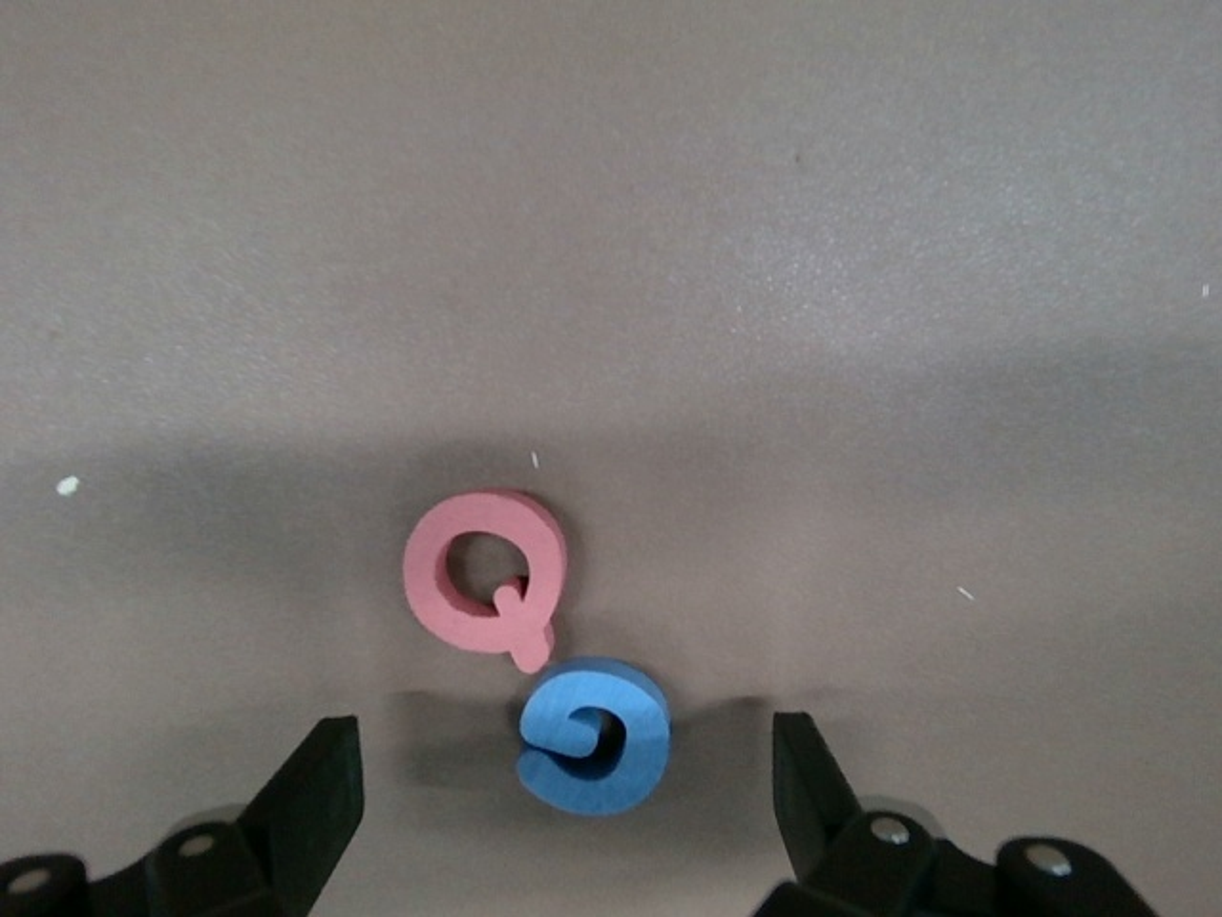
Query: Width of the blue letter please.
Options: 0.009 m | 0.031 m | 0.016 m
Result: 0.031 m
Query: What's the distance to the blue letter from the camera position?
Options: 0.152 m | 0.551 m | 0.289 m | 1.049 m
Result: 0.152 m
